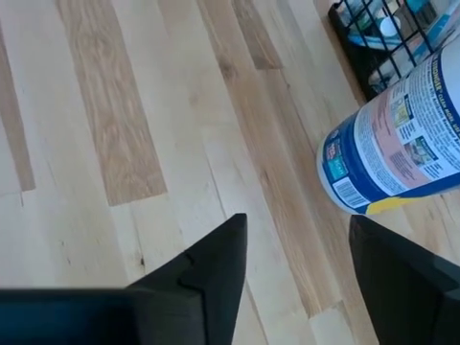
[request] Distance between end-effector fingertips and the tub at pixel column 451, row 125 (m)? A rough figure will do. Use a full sentence.
[reply] The gap from the gripper tips to the tub at pixel column 451, row 125 is around 0.15 m.
